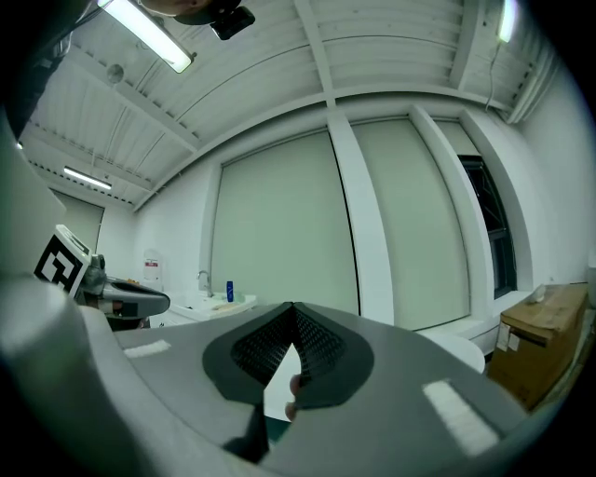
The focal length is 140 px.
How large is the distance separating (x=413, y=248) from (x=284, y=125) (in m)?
1.802

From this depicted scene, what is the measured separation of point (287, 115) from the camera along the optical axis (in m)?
1.388

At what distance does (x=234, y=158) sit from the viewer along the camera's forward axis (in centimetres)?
176.3

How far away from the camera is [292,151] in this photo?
1.463 meters

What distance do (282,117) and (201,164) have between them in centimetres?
150.4

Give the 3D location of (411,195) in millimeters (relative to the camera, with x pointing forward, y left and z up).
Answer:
(1029, -1012, 367)

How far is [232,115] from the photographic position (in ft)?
4.537

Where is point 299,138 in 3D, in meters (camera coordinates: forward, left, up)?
(1.479, -0.023, 1.167)

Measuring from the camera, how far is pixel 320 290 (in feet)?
3.821

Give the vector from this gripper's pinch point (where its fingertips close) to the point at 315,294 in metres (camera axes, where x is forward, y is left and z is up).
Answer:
(1.065, -0.162, -0.458)

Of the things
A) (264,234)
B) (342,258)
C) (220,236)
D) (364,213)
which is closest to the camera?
(364,213)

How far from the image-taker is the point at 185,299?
3.508 ft

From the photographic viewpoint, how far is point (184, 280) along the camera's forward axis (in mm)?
1536

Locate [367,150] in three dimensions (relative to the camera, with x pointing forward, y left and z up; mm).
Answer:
(1209, -706, 869)

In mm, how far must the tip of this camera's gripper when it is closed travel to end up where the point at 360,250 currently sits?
932

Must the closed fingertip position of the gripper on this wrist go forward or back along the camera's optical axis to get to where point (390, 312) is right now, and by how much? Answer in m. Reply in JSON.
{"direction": "forward", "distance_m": 0.678}

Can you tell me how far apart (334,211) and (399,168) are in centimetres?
77.0

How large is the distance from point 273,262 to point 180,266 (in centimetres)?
144.1

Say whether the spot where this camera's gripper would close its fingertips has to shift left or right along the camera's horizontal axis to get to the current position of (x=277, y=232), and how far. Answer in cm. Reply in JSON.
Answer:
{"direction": "left", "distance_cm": 19.6}

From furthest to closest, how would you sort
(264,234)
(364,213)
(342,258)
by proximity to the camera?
(264,234), (342,258), (364,213)

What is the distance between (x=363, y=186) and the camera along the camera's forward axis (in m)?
0.989

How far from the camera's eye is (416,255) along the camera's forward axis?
940 mm

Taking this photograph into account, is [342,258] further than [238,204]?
No

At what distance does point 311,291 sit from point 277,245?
541 millimetres

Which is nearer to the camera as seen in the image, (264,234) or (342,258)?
(342,258)

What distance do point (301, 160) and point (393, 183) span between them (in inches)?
37.25
